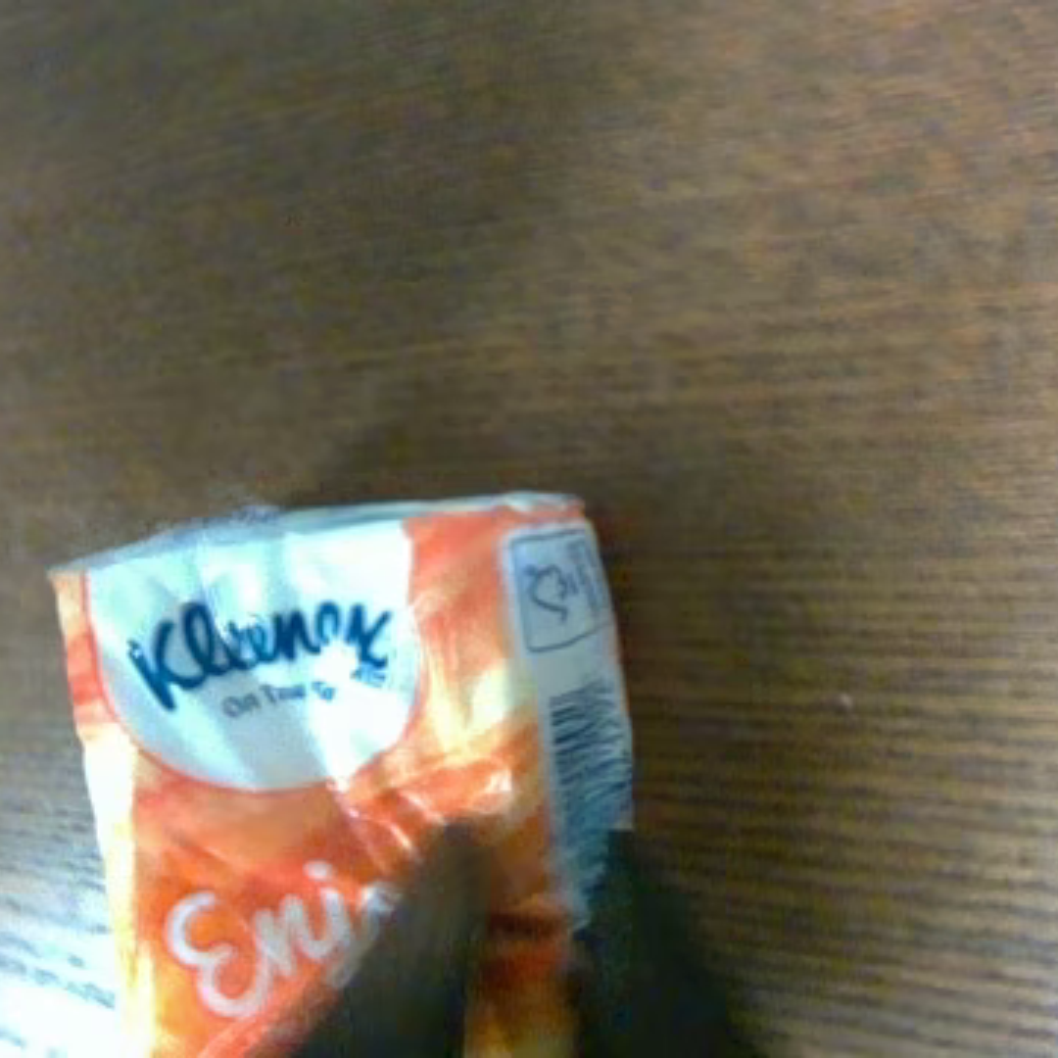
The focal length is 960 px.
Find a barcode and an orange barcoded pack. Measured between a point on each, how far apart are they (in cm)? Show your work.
Barcode: pixel (586, 709), depth ≈ 9.0 cm
Orange barcoded pack: pixel (345, 677), depth ≈ 8.8 cm
Gap across the image ≈ 2.3 cm
Depth gap = 9.0 - 8.8 = 0.2 cm
Distance = sqrt(gap across the image^2 + depth gap^2) = sqrt(2.3^2 + 0.2^2) = 2.3 cm
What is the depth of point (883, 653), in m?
0.09
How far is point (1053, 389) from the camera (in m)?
0.09
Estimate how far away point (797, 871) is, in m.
0.10
